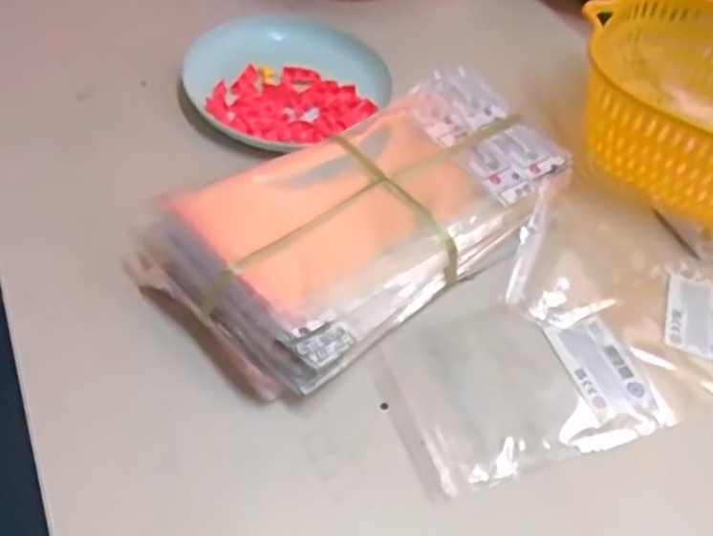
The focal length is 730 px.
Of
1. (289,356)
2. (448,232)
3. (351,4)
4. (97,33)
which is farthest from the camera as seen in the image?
(351,4)

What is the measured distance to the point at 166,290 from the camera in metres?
0.397

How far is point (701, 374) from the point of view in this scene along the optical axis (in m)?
0.422

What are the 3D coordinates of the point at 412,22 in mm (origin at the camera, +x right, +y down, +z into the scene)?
(50, -220, 655)

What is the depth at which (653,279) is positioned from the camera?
461mm

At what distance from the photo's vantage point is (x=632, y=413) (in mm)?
399

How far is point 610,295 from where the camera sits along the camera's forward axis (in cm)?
44.7

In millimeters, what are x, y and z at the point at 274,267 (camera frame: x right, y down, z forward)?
(-43, 0, 381)

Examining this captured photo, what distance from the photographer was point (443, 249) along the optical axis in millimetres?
420

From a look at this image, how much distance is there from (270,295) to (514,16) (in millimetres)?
452

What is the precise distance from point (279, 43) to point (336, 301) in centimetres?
26.8

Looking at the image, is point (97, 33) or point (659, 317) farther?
point (97, 33)

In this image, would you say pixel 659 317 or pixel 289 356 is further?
pixel 659 317

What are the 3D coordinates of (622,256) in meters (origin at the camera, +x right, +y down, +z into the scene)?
(0.171, -0.008, 0.470)

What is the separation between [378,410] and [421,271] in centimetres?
8.2

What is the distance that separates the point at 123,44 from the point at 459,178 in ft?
0.850

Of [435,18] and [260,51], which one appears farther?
[435,18]

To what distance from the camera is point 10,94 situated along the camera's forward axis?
18.76 inches

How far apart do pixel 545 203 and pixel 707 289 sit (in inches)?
4.60

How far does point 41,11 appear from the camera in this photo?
21.35 inches

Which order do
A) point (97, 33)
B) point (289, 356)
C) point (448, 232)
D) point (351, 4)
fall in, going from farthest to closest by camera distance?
point (351, 4), point (97, 33), point (448, 232), point (289, 356)

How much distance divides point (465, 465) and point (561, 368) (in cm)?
8.5

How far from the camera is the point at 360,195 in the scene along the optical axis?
0.429 metres
